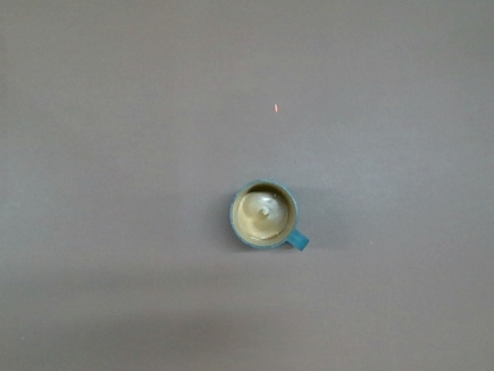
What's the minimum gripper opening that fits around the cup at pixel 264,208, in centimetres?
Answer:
9.3
